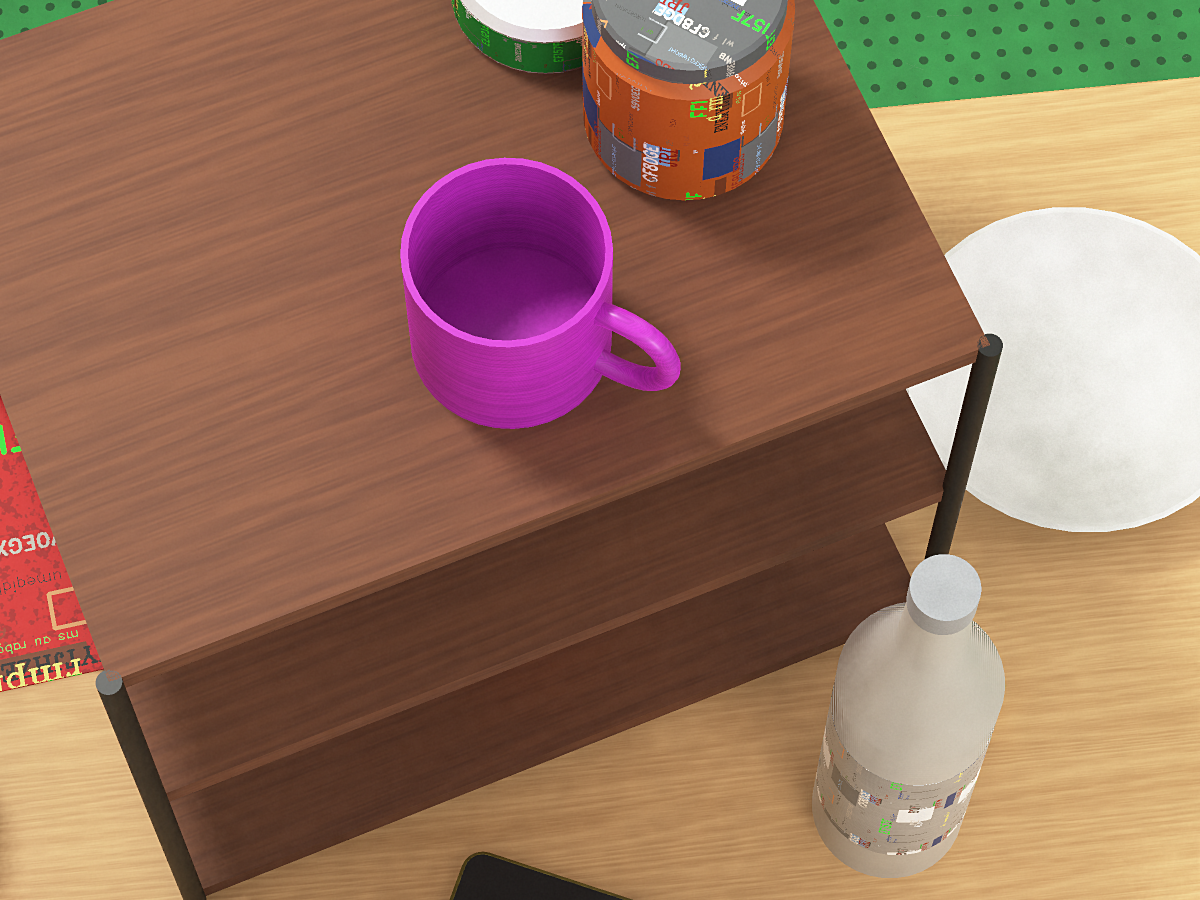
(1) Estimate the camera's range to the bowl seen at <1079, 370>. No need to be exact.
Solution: 1.8 m.
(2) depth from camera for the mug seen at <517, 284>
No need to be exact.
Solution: 1.4 m.
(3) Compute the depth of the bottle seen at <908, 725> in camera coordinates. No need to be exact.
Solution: 1.5 m.
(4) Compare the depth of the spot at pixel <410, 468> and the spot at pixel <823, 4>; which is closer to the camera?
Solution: The spot at pixel <410, 468>.
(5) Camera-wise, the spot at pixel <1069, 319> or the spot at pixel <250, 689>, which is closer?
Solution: The spot at pixel <250, 689>.
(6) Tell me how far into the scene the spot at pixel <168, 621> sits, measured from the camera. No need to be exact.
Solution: 1.4 m.
